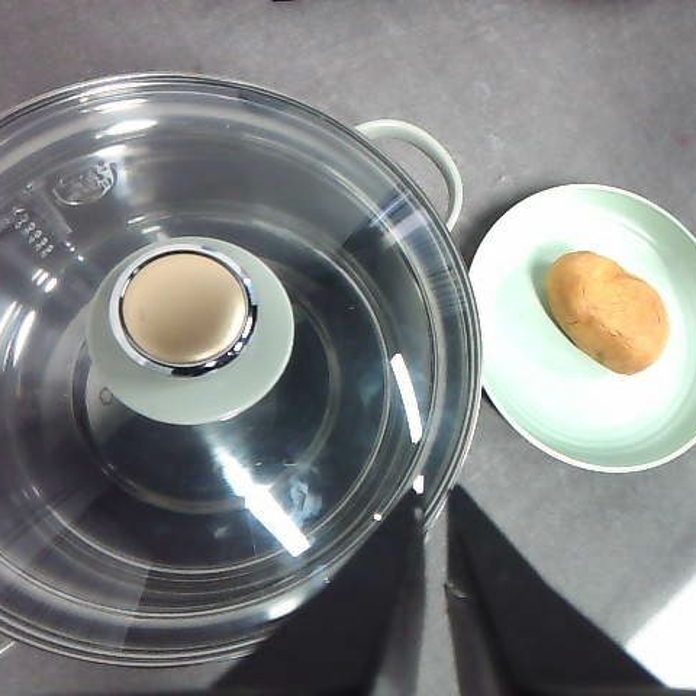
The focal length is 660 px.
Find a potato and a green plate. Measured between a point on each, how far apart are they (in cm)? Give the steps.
Potato: pixel (608, 311), depth ≈ 43.1 cm
Green plate: pixel (598, 419), depth ≈ 46.6 cm
Offset in the image plane ≈ 7.5 cm
Depth offset = 46.6 - 43.1 = 3.5 cm
Distance = sqrt(offset in the image plane^2 + depth offset^2) = sqrt(7.5^2 + 3.5^2) = 8.3 cm
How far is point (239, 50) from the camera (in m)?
0.46
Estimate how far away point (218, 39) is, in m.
0.46
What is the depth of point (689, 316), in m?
0.50
